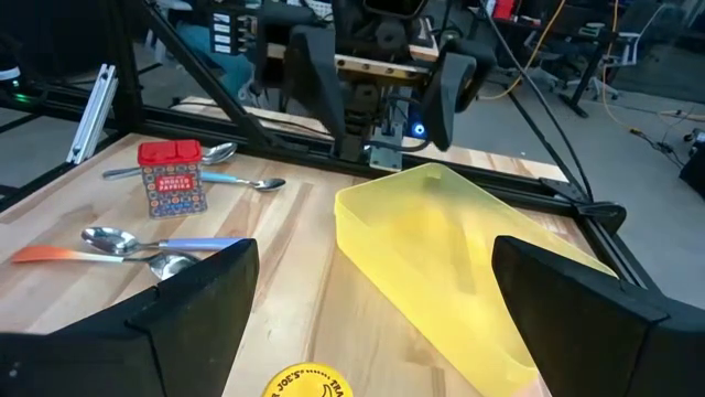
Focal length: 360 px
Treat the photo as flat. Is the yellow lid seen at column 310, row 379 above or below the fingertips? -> below
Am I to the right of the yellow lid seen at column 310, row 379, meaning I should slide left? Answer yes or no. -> yes
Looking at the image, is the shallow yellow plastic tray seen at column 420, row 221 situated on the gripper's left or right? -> right
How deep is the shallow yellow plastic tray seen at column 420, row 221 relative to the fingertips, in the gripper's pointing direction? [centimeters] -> 35.6 centimeters
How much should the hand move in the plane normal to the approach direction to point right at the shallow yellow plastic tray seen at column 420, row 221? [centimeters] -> right: 8.3 centimeters, down: 15.0 centimeters
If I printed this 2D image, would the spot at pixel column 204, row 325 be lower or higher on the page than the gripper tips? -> lower
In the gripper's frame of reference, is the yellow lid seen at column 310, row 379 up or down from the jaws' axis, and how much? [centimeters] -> down: 10.0 centimeters
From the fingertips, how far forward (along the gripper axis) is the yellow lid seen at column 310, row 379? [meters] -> 0.046 meters
